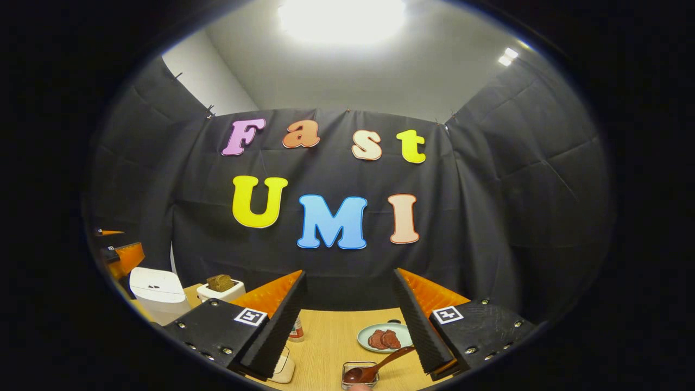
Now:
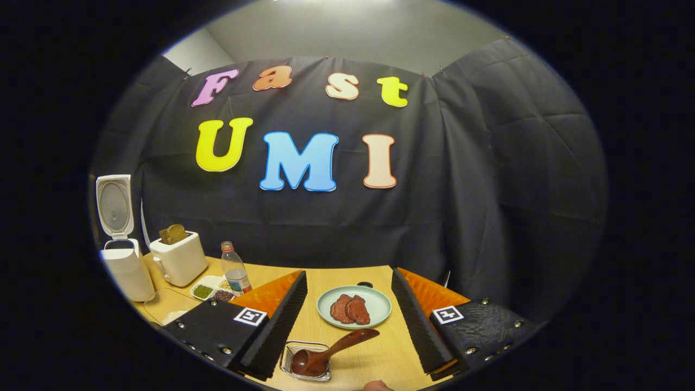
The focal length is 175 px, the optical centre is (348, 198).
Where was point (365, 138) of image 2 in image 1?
[390, 198]
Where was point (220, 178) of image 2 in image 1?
[257, 232]
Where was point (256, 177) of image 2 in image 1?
[293, 234]
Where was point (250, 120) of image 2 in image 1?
[285, 181]
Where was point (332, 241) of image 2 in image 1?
[364, 290]
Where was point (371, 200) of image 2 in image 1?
[397, 253]
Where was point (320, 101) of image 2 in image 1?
[347, 162]
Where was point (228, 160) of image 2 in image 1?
[266, 218]
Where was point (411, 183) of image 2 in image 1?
[431, 236]
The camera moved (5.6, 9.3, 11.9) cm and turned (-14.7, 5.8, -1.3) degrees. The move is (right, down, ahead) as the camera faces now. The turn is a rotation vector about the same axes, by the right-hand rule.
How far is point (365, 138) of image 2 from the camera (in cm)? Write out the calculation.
Same point in image 1: (390, 198)
Lens distortion: too large to triangulate
Depth by eye ≈ 78.2 cm
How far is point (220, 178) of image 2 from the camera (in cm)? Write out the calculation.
Same point in image 1: (257, 232)
Lens distortion: too large to triangulate
Depth by eye ≈ 65.5 cm
